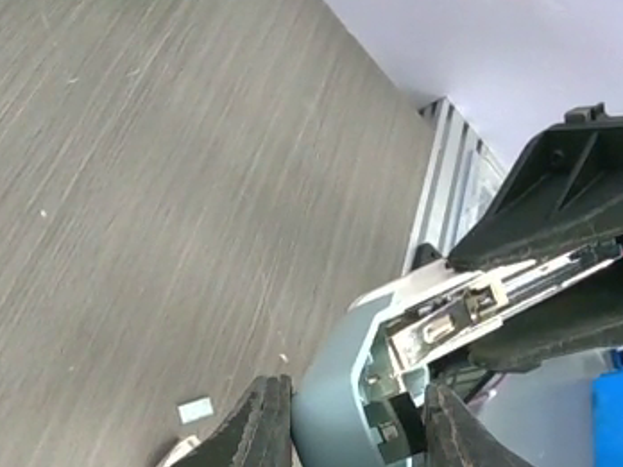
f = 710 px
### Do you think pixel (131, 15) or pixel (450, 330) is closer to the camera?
Pixel (450, 330).

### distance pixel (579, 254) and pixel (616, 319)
2.6 centimetres.

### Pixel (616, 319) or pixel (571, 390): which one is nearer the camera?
Pixel (616, 319).

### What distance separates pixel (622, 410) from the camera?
81.7 centimetres.

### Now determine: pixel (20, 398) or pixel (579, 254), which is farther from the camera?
Pixel (20, 398).

